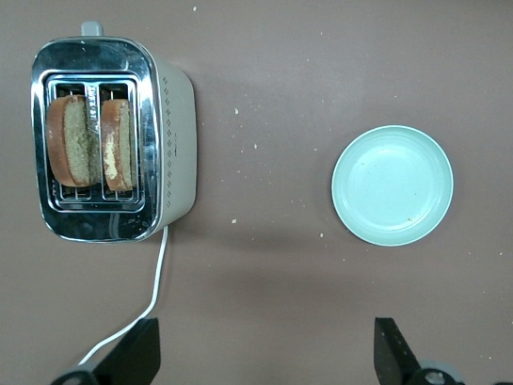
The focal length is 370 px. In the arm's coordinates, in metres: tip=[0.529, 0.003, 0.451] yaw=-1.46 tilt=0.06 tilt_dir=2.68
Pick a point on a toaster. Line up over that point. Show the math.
Toaster: pixel (98, 66)
Going straight down, the gripper lands at: (293, 187)
Error right in the picture ≈ -0.219 m
Error up in the picture ≈ 0.171 m
Picture right, in the arm's axes = (cos(yaw), sin(yaw)) = (cos(-1.46), sin(-1.46)) = (0.111, -0.994)
Picture up, in the arm's axes = (-sin(yaw), cos(yaw)) = (0.994, 0.111)
Move = error right × picture right + error up × picture up = -0.219 × (0.111, -0.994) + 0.171 × (0.994, 0.111) = (0.146, 0.237) m
Goal = tip + move = (0.529, 0.003) + (0.146, 0.237) = (0.675, 0.240) m
Distance to move = √(0.146² + 0.237²) = 0.278 m
Lined up before moving (within 0.02 m)? 0.278 ≥ 0.02, so no
